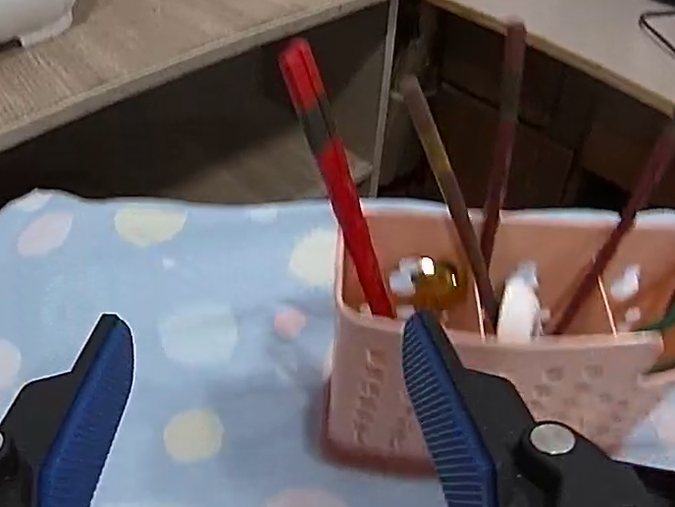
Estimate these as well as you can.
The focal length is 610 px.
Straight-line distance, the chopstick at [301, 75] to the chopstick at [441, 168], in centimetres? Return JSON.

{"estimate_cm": 6.5}

